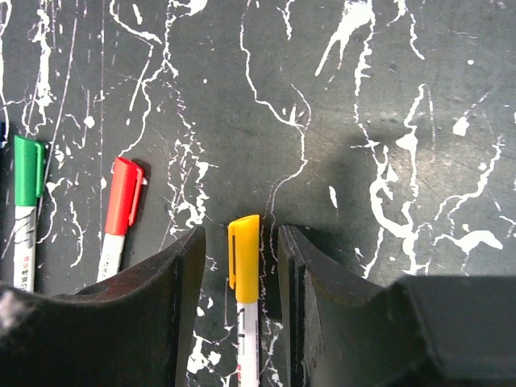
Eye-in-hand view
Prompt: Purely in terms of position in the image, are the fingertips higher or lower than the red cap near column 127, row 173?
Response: The fingertips are lower in the image.

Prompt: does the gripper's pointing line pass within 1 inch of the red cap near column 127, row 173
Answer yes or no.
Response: No.

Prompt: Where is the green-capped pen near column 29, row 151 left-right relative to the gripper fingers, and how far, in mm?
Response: Something like 125 millimetres to the left.

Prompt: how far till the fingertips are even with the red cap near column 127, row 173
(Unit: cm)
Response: Still 3.3 centimetres.

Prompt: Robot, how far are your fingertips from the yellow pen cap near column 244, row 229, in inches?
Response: Distance is 0.2 inches.

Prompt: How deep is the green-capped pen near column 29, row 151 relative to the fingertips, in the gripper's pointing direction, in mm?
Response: Approx. 57 millimetres.

